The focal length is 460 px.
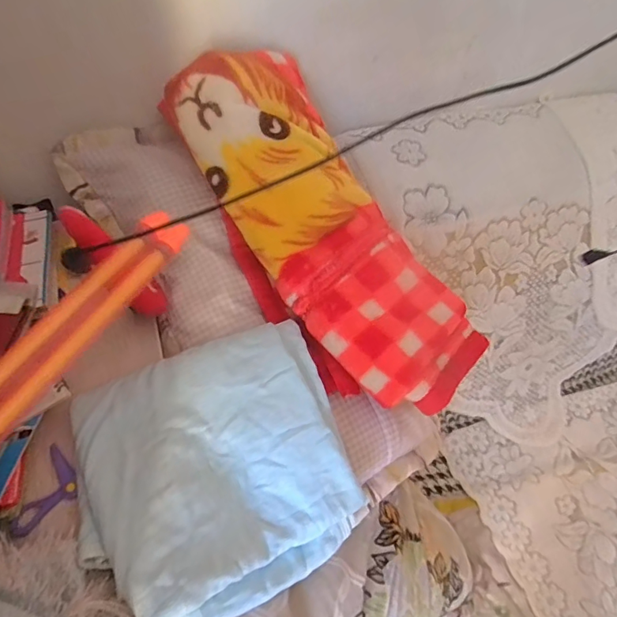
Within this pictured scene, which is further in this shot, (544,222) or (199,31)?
(544,222)

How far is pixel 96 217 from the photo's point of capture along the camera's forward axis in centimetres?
70.9

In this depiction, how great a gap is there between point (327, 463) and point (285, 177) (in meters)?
0.377

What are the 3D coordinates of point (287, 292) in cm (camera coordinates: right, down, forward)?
(-2.8, -2.1, 60.8)

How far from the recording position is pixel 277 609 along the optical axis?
487 millimetres

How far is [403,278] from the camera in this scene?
2.047 feet

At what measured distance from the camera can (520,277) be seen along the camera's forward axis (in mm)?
917

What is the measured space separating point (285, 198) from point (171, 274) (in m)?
0.204

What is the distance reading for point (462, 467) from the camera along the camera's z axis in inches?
38.17

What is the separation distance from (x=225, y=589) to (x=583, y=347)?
3.180ft

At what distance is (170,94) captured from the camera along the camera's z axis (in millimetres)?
643

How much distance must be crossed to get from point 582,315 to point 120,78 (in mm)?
1036

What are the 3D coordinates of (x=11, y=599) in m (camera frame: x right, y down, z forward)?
(-0.268, 0.263, 0.411)

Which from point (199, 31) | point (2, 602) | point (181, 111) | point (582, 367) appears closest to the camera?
point (2, 602)

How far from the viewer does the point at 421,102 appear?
3.210 ft

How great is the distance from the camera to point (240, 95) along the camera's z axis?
0.635m

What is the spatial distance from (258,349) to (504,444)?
0.705 m

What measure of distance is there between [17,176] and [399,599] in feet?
2.977

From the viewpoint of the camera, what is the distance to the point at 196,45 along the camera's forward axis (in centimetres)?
73.6

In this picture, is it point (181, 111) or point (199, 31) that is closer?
point (181, 111)

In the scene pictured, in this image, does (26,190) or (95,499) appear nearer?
(95,499)

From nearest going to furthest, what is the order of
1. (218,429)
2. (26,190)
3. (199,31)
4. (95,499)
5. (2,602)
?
(2,602) < (95,499) < (218,429) < (199,31) < (26,190)

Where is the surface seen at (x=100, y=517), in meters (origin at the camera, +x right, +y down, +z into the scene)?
(-0.214, 0.215, 0.468)
